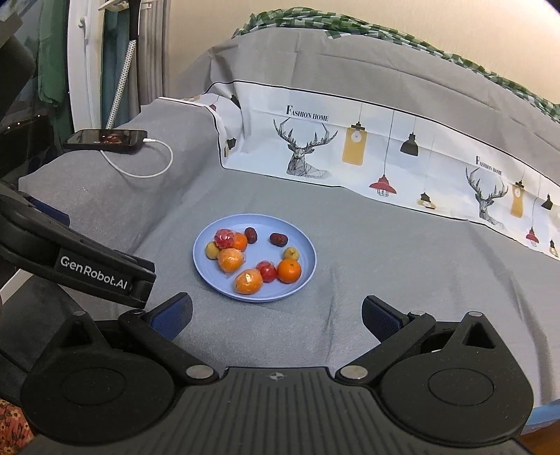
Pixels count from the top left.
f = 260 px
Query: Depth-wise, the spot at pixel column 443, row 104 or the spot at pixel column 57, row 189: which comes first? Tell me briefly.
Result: The spot at pixel column 57, row 189 is in front.
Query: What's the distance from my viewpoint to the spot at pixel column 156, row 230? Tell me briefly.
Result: Its depth is about 45.2 cm.
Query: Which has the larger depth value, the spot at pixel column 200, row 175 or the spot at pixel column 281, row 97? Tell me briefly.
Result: The spot at pixel column 281, row 97 is more distant.
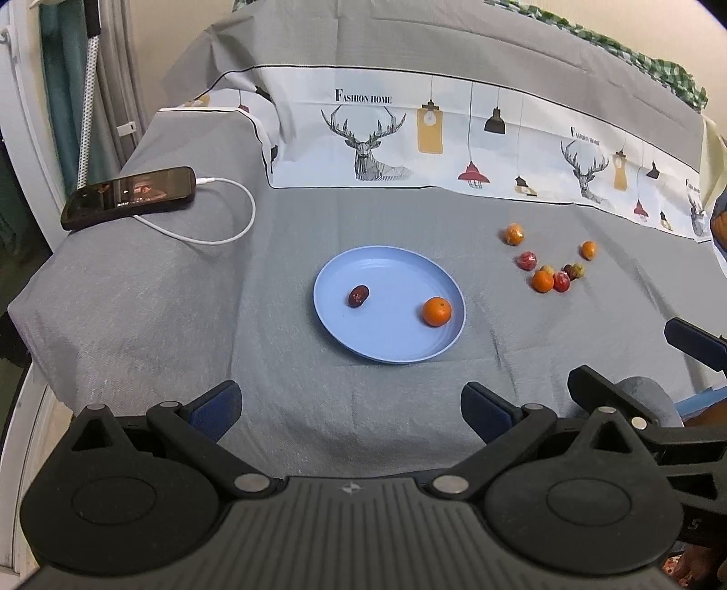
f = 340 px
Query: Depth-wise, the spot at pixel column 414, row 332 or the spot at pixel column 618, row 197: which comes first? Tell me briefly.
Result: The spot at pixel column 414, row 332 is in front.
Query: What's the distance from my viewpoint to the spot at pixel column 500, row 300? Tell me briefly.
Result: Its depth is about 47.2 cm.
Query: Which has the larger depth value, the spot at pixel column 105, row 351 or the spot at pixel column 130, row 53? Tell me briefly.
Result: The spot at pixel column 130, row 53 is more distant.
